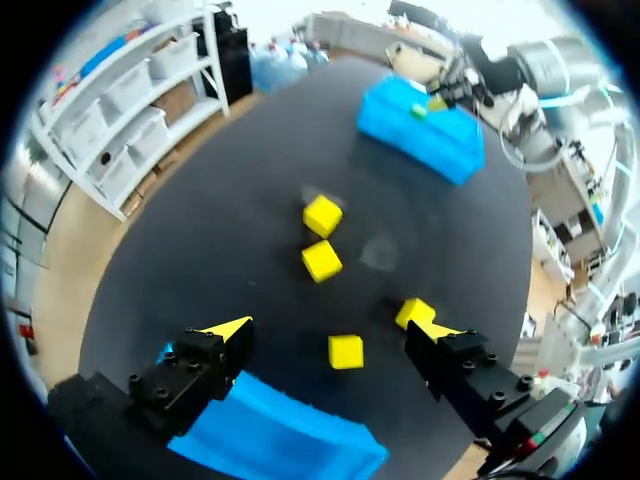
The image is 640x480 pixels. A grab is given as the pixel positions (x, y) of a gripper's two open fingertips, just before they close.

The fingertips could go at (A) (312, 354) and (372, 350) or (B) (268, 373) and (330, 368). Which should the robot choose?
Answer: A

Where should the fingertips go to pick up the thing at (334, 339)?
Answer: [[318, 350], [366, 348]]

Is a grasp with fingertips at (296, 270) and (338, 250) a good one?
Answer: Yes

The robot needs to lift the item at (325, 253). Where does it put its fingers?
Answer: [[299, 274], [339, 254]]

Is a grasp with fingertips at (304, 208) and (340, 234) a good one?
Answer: Yes

